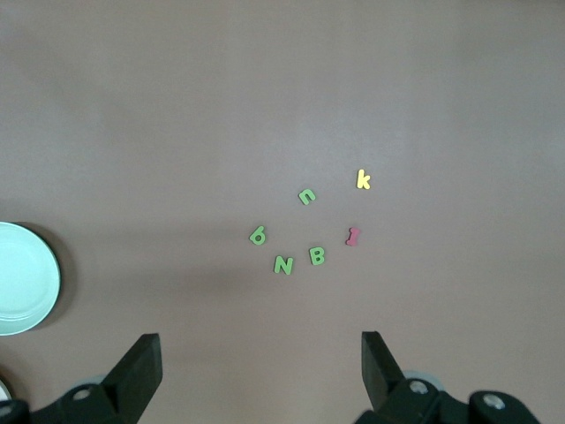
Query: What is the Euclidean distance between the surface at 58,15 and the surface at 194,302 (centimetres)?
Result: 54.5 cm
Query: Let me know the depth of the surface at 328,169. Measure in centimetres.
Result: 61.2 cm
Query: I'd like the distance from the camera to the surface at 130,120. Measure in centimetres.
Result: 59.2 cm
Query: What distance is there between the surface at 328,169 and the surface at 130,120 (centimetres)?
Result: 35.8 cm
Query: the depth at the surface at 350,132 (centimetres)?
Result: 60.8 cm
Query: distance camera the surface at 194,302
Measure in centimetres.
Result: 62.3 cm
Query: camera to the surface at 58,15 distance pls
Measure in centimetres.
Result: 57.3 cm
Query: Range to the surface at 177,70 (centimetres)?
Result: 58.7 cm
